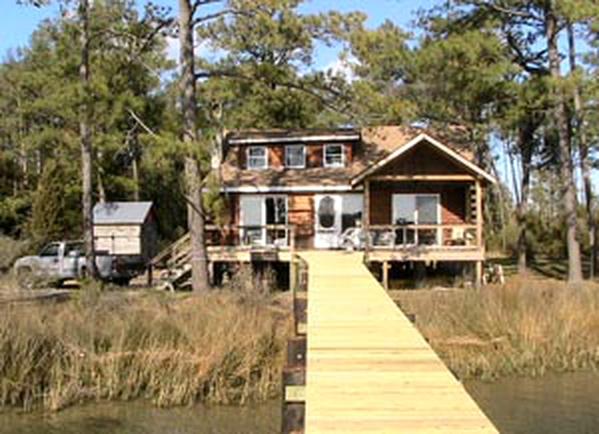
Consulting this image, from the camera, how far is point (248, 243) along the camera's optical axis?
27531 millimetres

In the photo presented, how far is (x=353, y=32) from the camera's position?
19.7 meters

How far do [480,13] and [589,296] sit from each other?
479 inches

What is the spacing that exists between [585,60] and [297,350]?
73.6 feet

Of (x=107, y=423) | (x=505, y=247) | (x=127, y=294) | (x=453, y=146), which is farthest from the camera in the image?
(x=505, y=247)

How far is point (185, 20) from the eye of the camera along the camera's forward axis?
2088cm

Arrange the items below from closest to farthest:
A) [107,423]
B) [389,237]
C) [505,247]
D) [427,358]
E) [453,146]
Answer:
[427,358], [107,423], [389,237], [453,146], [505,247]

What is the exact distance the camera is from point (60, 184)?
36.8 m

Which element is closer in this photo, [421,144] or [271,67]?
[271,67]

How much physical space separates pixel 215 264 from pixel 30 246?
9.87 metres

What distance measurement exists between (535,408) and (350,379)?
6599 mm

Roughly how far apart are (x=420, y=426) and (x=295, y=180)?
892 inches

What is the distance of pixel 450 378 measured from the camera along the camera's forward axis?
281 inches

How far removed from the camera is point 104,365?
1332 cm

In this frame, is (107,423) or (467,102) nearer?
(107,423)

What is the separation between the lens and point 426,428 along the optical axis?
5.66 meters

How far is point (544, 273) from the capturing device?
31375mm

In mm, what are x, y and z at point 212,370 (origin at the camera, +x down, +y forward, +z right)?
(2538, 13336, -1435)

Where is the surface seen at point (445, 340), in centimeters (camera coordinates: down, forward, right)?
(239, 1567, 285)

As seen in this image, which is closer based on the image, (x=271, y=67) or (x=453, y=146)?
(x=271, y=67)

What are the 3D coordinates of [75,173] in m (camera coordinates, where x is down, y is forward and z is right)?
(-2.11, 39.34, -10.96)

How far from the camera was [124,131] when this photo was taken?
23984 millimetres

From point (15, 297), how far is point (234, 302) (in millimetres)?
4720
